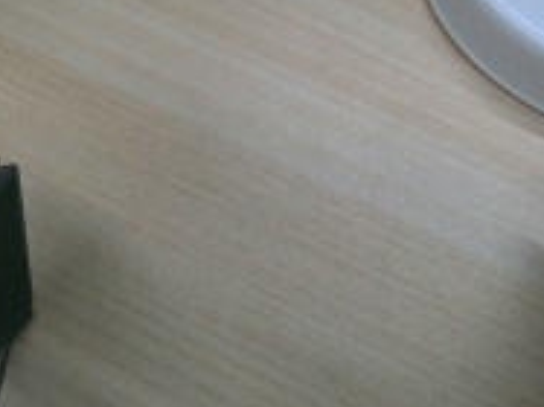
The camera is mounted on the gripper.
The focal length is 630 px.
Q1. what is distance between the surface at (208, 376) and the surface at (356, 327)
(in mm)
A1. 24 mm

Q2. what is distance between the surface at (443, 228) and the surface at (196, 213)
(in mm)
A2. 41 mm

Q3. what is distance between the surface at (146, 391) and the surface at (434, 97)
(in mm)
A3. 71 mm

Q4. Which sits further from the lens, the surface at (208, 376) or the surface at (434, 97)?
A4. The surface at (434, 97)

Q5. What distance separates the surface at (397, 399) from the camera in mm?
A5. 95 mm

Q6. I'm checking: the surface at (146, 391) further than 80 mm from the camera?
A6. Yes

